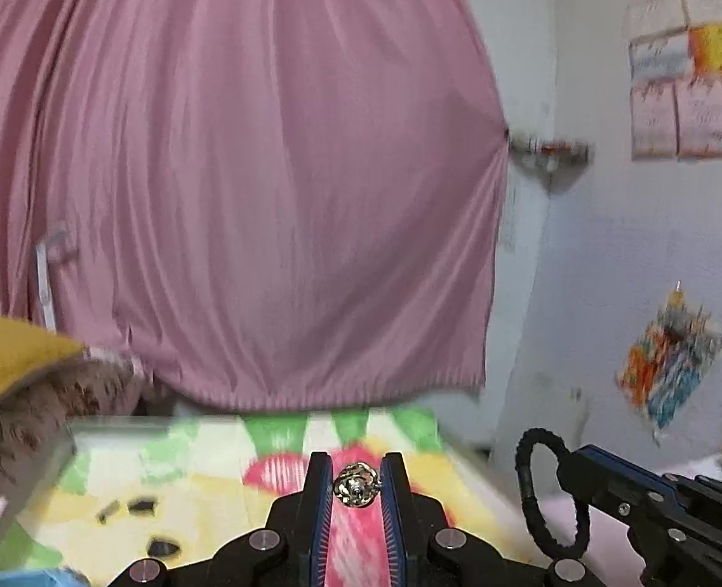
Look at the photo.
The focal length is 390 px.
From the lens, the point at column 103, row 182 is about 1.018 m away.
Between the point at column 672, row 396 and the point at column 376, row 265, the one that lies farther from the camera is the point at column 376, row 265.
Between the point at column 462, row 391 and the point at column 103, row 182, the distance is 1.494 m.
The range from the camera to the point at column 468, row 230 is 1.318 m.
The camera is separated from the point at column 199, row 128 by 1.053 m.
